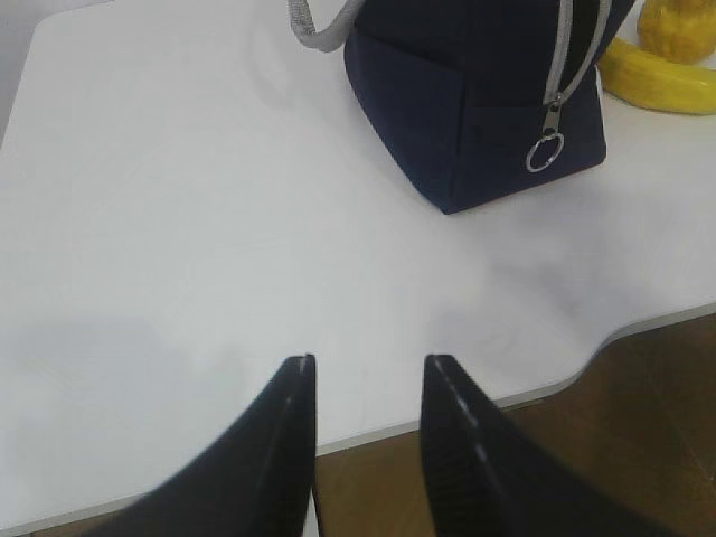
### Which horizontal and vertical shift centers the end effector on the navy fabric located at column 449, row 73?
Right by 5.2 centimeters; up by 5.2 centimeters

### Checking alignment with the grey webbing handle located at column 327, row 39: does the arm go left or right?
Left

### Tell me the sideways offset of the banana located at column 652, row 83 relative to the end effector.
Right by 23.3 centimeters

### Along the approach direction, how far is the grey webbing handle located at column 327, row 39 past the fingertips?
30.6 centimeters

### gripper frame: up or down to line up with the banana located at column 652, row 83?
Up

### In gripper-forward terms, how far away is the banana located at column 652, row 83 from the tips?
36.8 centimeters

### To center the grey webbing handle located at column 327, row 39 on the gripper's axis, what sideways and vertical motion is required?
Left by 2.6 centimeters; up by 7.1 centimeters

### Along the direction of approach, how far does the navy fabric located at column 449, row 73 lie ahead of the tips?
25.8 centimeters

